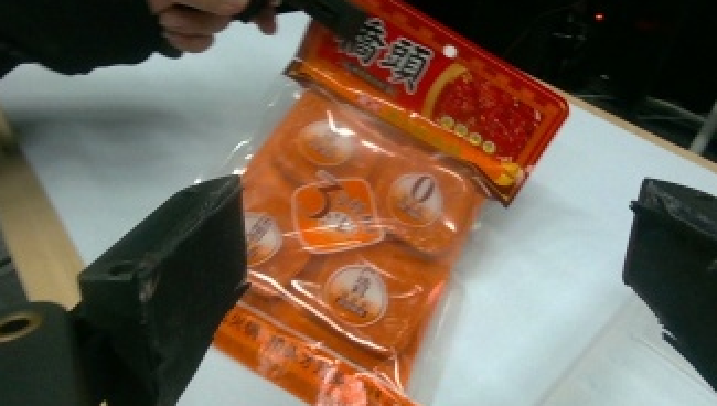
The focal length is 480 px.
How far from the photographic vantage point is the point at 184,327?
7.7cm

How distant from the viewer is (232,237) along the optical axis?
9.0cm

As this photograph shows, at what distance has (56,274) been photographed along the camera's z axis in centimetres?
30.3

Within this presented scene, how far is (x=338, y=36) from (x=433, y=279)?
17.5 cm

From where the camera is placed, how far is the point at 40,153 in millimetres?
389

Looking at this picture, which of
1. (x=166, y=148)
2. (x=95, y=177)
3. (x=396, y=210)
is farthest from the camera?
(x=166, y=148)

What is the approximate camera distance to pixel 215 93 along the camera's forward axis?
1.592ft

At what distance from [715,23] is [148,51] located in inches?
78.97

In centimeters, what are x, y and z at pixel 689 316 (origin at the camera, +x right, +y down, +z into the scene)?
(5.2, 1.8, 7.3)

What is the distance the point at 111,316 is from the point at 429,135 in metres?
0.287

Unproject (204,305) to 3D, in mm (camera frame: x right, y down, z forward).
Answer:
(-26, 17, 82)

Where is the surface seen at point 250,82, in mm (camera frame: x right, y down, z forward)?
(-114, -128, 511)

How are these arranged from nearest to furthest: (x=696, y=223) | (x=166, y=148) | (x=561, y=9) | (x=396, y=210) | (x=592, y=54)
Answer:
(x=696, y=223) < (x=396, y=210) < (x=166, y=148) < (x=561, y=9) < (x=592, y=54)

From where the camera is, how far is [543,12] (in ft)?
5.143

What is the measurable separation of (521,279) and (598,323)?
5.4 centimetres

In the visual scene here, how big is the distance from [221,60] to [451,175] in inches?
13.44

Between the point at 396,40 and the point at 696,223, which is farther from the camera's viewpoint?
the point at 396,40

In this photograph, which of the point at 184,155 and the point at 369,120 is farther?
the point at 184,155

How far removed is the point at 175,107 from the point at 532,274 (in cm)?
35.0

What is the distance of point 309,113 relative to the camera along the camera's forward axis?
33.6 cm

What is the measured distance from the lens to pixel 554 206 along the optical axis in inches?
15.29

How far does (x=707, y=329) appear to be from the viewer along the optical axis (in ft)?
0.229

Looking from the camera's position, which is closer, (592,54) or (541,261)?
(541,261)
